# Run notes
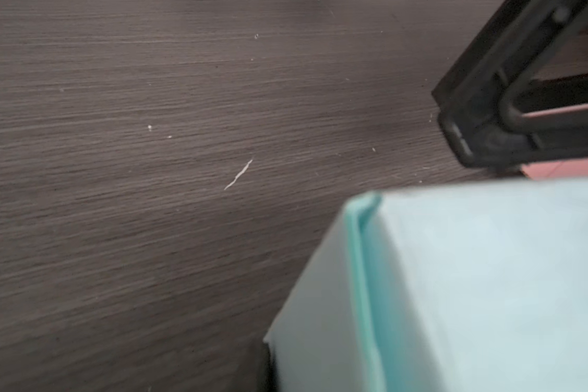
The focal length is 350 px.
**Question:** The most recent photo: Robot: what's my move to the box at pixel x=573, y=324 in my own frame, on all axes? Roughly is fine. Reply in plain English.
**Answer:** To get to the box at pixel x=573, y=324: 36 mm to the right, 50 mm up and 30 mm back.

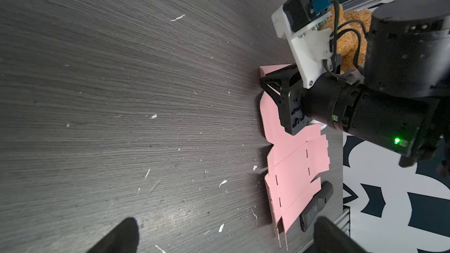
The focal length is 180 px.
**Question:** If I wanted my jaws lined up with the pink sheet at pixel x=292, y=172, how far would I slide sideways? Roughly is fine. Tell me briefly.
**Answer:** From here, 157 mm to the right.

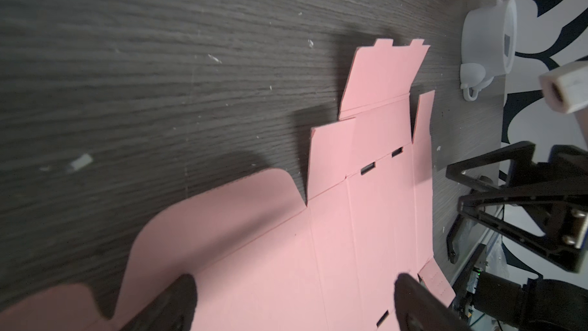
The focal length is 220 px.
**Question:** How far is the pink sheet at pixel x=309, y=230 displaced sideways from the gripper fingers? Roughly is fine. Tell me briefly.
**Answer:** 13 mm to the right or so.

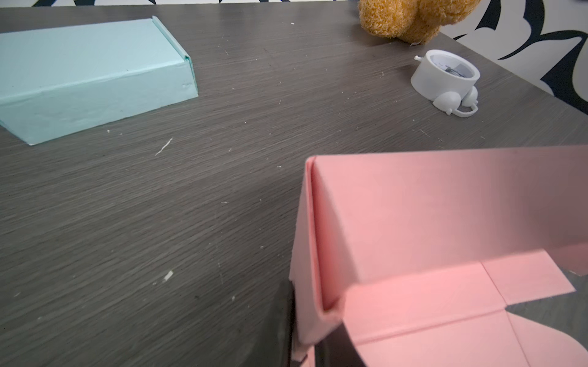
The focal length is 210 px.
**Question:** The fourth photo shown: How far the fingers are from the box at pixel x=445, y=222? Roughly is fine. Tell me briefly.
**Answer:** Estimated at 67 mm.

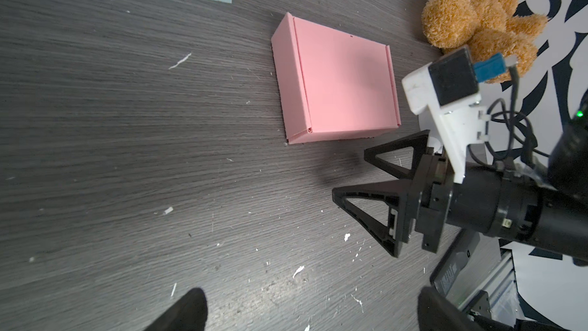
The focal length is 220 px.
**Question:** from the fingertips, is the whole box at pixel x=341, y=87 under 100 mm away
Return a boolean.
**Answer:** false

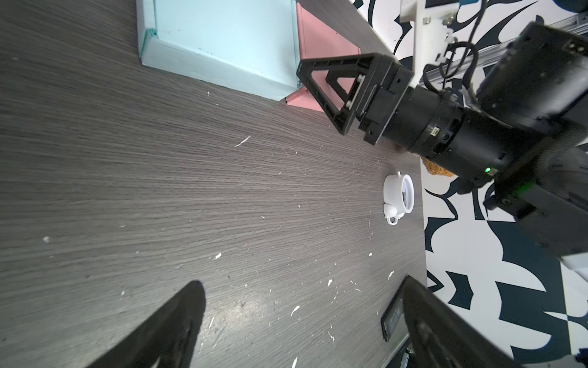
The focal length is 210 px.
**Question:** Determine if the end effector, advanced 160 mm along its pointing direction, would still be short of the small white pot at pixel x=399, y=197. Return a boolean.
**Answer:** true

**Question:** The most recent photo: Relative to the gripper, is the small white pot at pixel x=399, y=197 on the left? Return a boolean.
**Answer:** false

